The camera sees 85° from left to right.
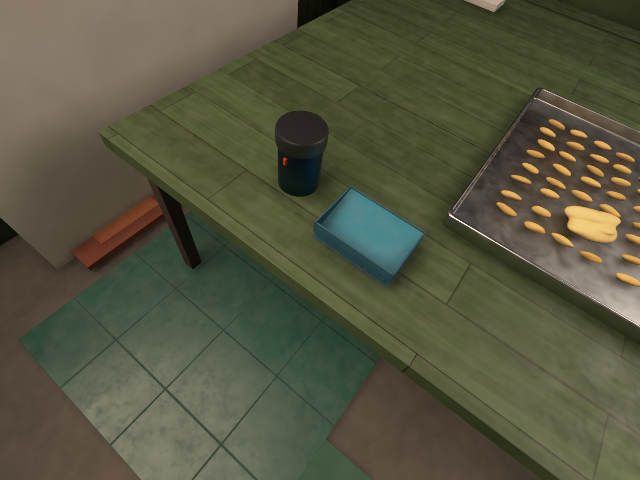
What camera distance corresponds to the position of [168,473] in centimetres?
110.9

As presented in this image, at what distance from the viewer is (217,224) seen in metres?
0.794

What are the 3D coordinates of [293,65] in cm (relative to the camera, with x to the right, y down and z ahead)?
(-8.9, -58.3, 116.1)

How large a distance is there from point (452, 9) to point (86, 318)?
1.995m

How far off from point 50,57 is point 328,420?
1.456 metres

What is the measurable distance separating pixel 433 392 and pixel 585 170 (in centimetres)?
80.7

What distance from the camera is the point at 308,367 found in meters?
1.331

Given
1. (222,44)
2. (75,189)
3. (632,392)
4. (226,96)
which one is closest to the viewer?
(632,392)

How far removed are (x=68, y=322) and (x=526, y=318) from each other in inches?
60.40

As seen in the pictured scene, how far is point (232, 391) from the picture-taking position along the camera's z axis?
4.131 feet

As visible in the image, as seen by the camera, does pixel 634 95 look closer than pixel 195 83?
No

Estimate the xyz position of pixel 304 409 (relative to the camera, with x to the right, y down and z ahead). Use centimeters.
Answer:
(-5.6, 60.9, 125.0)

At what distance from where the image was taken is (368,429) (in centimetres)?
124.5

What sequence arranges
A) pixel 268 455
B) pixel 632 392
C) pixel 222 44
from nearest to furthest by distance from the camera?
pixel 632 392 → pixel 268 455 → pixel 222 44

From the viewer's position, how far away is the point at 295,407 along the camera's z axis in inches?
49.22

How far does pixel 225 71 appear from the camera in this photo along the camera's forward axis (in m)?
1.104

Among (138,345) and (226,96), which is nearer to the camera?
(226,96)

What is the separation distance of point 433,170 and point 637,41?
138.0cm

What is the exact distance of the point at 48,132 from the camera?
1135mm

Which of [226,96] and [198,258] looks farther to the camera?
[198,258]

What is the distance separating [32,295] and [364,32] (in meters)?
1.671

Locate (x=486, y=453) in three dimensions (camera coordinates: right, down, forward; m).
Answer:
(0.594, 0.761, 1.239)

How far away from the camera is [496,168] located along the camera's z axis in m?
0.963
